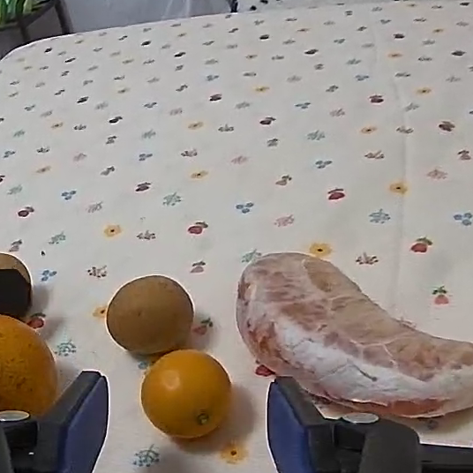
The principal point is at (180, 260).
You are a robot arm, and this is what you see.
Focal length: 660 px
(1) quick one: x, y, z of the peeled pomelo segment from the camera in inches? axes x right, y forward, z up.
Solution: 1.9, 6.8, -1.2
